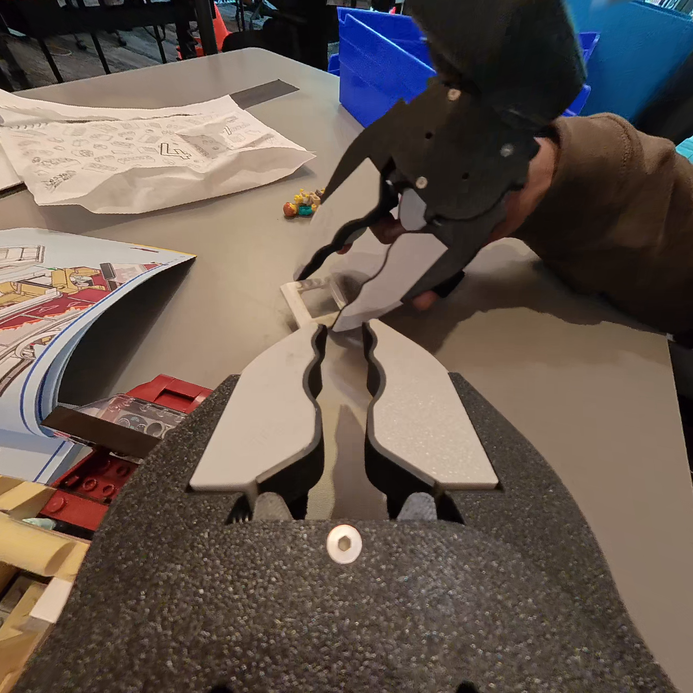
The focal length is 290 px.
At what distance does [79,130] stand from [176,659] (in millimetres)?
460

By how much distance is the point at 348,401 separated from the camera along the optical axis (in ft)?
0.628

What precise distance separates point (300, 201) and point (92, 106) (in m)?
0.319

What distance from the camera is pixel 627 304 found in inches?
10.65

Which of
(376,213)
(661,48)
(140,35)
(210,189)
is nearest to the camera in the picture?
(376,213)

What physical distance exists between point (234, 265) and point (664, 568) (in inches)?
13.53

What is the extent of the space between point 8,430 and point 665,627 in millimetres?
334

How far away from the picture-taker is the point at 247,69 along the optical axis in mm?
508

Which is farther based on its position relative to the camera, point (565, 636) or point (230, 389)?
point (230, 389)

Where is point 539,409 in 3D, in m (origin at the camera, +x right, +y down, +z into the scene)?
(0.138, 0.045, 0.209)

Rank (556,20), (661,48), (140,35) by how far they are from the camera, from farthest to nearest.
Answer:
1. (140,35)
2. (661,48)
3. (556,20)

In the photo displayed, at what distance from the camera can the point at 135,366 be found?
0.603ft

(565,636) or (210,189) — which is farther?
(210,189)

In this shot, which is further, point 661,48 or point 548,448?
point 661,48

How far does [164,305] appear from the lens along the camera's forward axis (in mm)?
212

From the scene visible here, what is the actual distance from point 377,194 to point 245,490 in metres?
0.171

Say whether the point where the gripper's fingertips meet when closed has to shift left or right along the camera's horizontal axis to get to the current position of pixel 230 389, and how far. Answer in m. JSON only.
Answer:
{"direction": "left", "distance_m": 0.035}

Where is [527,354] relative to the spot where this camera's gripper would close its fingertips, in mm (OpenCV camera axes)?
(148, 17, 92)

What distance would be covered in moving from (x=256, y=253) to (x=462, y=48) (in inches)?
8.22

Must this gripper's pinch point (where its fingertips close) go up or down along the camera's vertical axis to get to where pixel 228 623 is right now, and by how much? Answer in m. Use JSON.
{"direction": "down", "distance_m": 0.049}

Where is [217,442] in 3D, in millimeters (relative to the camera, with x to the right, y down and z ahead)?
(-32, 24, 72)

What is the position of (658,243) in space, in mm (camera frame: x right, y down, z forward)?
(236, -78, 220)

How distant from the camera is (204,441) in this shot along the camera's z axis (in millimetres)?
72

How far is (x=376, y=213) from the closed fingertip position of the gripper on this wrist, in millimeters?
84

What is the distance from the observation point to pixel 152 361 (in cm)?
18.7

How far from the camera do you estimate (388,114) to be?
0.542 ft

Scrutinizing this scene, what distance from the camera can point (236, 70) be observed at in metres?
0.501
